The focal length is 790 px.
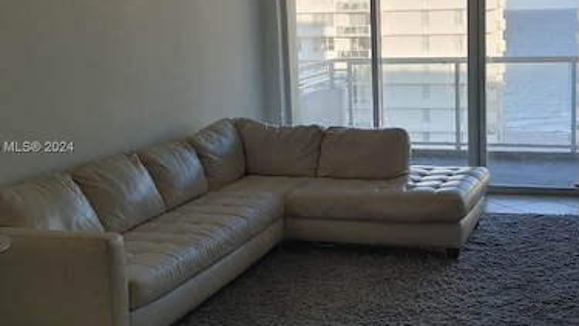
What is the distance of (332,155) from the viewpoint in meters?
5.26

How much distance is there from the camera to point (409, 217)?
14.7 feet

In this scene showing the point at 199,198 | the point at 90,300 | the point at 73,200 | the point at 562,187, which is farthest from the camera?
the point at 562,187

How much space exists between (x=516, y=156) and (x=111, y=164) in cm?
335

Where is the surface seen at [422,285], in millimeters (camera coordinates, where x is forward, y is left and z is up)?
(4142, -701, -646)

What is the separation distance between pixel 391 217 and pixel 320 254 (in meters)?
0.54

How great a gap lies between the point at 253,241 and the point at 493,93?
271cm

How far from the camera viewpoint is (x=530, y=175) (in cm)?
619

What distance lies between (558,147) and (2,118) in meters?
4.10

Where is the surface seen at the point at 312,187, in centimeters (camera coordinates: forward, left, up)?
(491, -15, -15)

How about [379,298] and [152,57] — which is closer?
[379,298]

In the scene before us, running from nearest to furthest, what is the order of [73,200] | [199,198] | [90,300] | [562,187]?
[90,300]
[73,200]
[199,198]
[562,187]

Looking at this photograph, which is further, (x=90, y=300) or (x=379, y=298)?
(x=379, y=298)

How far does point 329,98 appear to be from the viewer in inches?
266

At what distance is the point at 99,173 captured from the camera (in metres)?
4.17

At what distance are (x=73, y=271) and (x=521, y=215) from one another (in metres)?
3.22

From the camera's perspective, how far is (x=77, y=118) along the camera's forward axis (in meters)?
4.44

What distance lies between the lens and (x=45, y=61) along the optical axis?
4183 millimetres

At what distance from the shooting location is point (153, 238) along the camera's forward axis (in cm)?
396

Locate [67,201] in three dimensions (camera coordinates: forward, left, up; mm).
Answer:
(3805, 1027, -178)

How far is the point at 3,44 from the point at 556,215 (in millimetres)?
3614

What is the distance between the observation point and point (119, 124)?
15.7 ft
